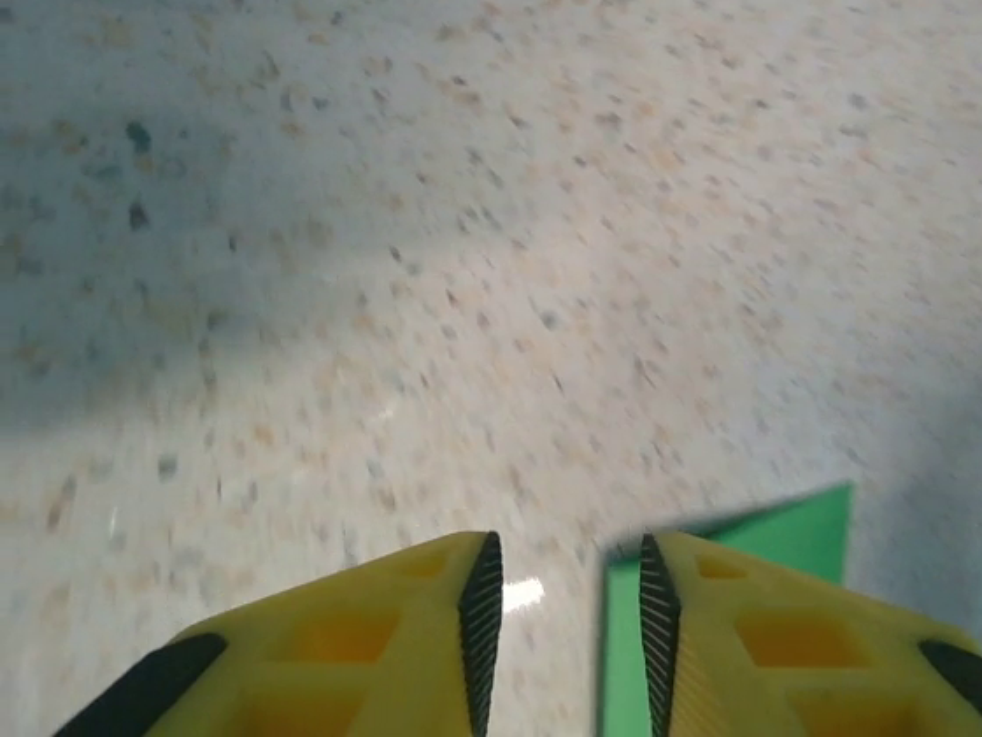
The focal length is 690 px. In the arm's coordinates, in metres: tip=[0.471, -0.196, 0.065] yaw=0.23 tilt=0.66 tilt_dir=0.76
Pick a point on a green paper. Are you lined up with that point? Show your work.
Green paper: at (796, 534)
Where the gripper would land, going straight down: (429, 455)
Error right in the picture ≈ 0.114 m
Error up in the picture ≈ -0.048 m
Picture right, in the arm's axes = (cos(yaw), sin(yaw)) = (cos(0.23), sin(0.23)) = (0.974, 0.228)
Picture up, in the arm's axes = (-sin(yaw), cos(yaw)) = (-0.228, 0.974)
Move = error right * picture right + error up * picture up = 0.114 * (0.974, 0.228) + (-0.048) * (-0.228, 0.974) = (0.122, -0.021) m
New position = tip + move = (0.471, -0.196) + (0.122, -0.021) = (0.593, -0.217) m
Length of the move = sqrt(0.122^2 + (-0.021)^2) = 0.124 m
Lined up (within 0.02 m)? 0.124 >= 0.02, so no
